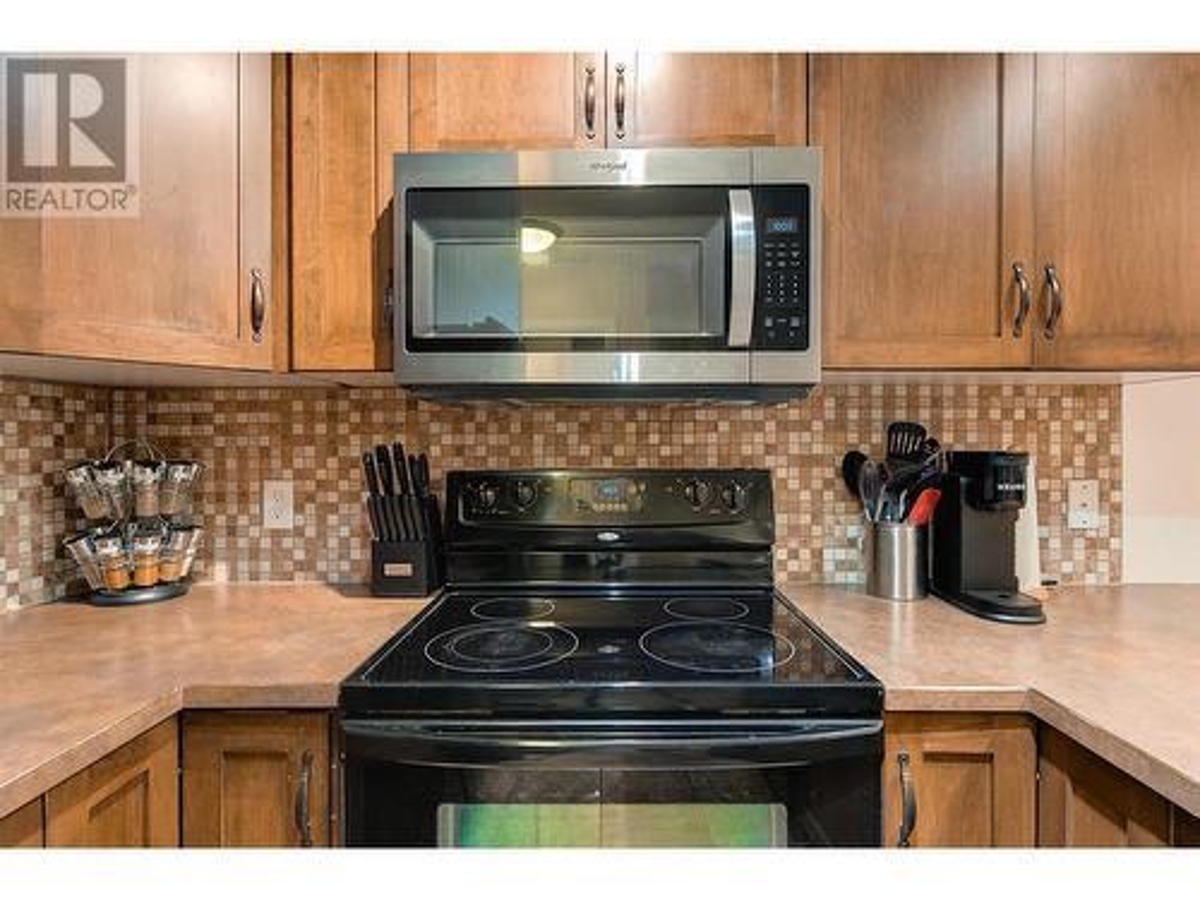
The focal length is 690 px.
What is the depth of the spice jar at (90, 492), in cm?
143.7
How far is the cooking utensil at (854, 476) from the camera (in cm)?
162.4
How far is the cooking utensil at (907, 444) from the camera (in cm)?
159.6
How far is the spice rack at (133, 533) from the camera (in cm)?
147.7
